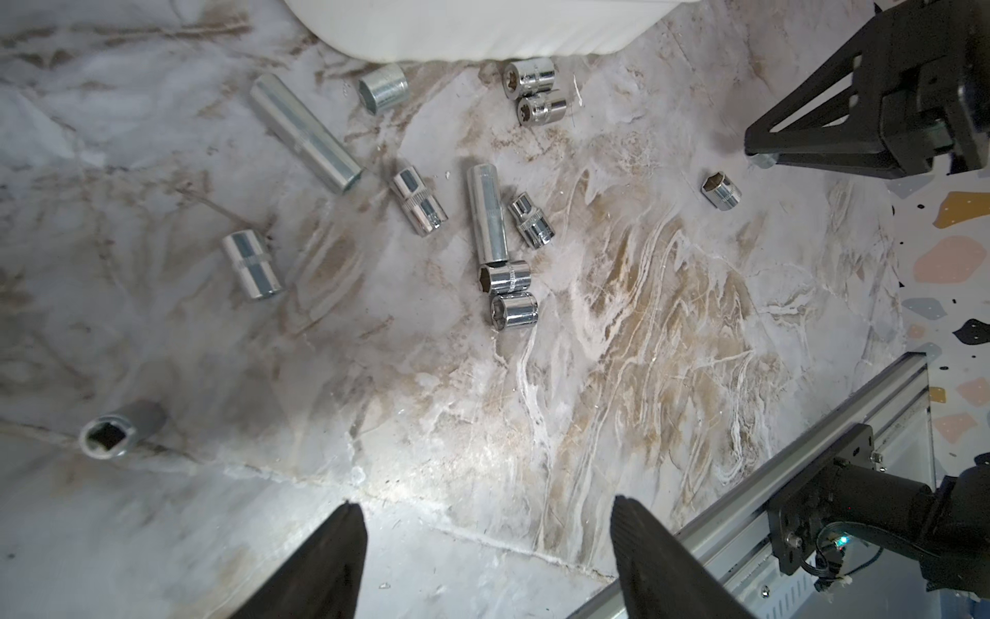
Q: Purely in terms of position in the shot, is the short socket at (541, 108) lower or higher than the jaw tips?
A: higher
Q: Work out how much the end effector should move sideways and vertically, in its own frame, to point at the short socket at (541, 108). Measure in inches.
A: 1.2 inches to the right and 3.9 inches up
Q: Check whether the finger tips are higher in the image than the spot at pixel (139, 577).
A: yes
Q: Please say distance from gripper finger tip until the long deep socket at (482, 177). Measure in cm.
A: approximately 14.8 centimetres
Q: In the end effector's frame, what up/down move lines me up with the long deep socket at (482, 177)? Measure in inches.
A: 2.7 inches up
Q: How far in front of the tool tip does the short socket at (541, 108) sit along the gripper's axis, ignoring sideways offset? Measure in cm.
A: approximately 16.4 centimetres
